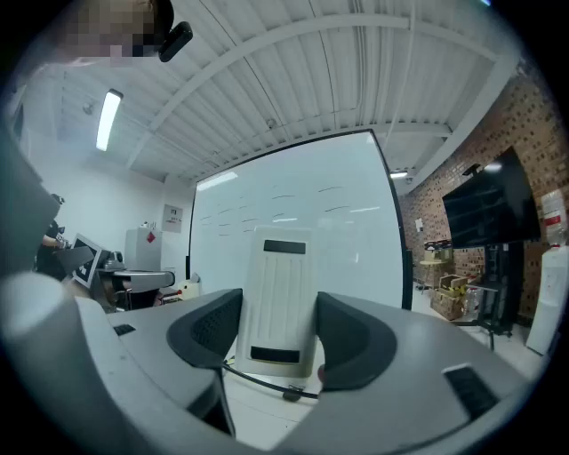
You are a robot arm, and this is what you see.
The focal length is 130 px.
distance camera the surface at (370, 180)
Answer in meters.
about 0.50m
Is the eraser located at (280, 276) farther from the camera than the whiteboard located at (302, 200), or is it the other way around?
the whiteboard
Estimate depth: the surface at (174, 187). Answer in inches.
about 91in
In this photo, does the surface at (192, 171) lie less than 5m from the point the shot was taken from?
yes
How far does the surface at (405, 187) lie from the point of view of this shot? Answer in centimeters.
about 217cm
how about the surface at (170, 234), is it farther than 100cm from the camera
yes
